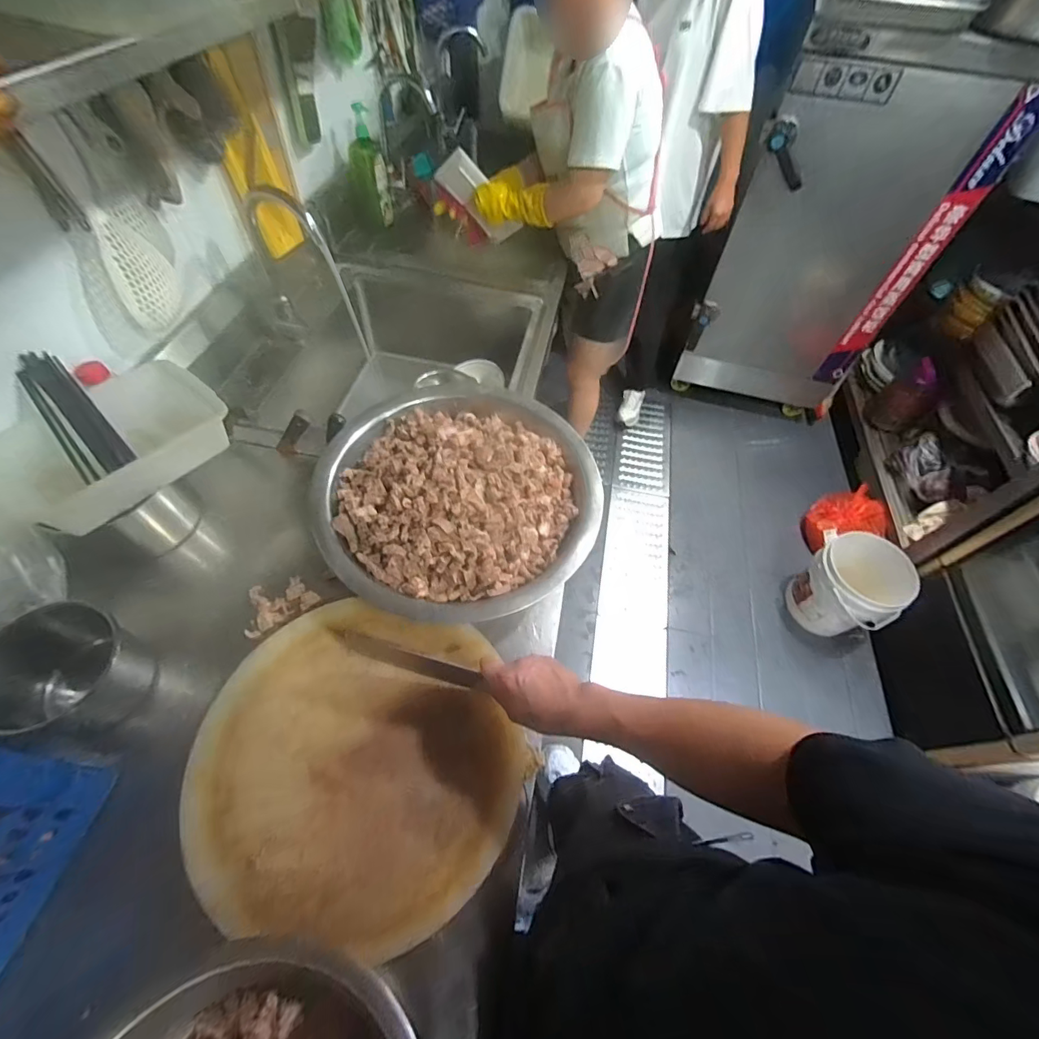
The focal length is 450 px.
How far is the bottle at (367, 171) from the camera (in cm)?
127.1
